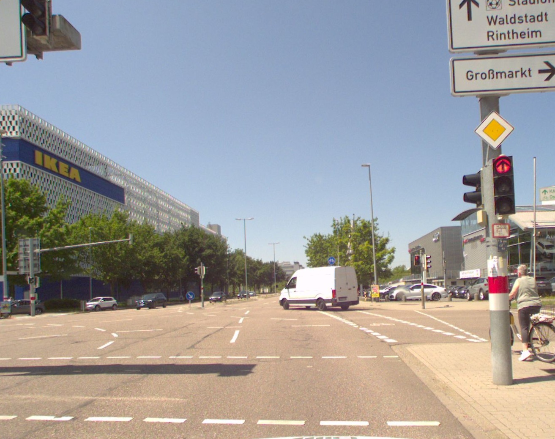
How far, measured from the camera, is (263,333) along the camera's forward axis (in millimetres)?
12698

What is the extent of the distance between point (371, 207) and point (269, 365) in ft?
79.2

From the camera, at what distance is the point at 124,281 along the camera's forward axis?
2584 inches

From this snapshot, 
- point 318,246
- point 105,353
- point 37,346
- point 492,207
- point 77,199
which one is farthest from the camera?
point 77,199

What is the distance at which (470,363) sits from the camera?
6747mm

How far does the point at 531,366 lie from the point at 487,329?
18.2ft

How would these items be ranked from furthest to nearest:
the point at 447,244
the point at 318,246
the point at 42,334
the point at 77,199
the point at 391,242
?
the point at 77,199, the point at 447,244, the point at 318,246, the point at 391,242, the point at 42,334

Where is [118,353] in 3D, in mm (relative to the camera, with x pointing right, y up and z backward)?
(-3633, -3078, -9549)

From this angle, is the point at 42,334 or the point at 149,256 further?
the point at 149,256

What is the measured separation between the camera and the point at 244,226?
52.6 meters

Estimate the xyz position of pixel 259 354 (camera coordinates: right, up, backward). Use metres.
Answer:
(-0.36, -2.86, -8.57)

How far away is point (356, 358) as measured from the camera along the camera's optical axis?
7.73m

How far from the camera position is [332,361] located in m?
7.61

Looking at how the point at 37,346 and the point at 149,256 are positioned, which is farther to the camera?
the point at 149,256

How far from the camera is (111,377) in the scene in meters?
6.84

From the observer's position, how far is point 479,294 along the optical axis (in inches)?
961

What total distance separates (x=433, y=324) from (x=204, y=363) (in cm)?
883

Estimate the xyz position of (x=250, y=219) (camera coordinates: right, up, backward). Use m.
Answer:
(-3.14, -0.11, -52.66)

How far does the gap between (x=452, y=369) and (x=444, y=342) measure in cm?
324

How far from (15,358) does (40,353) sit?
0.69 metres

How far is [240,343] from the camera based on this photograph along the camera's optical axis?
10.4m

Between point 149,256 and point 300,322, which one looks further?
point 149,256

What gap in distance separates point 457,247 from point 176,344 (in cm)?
7103
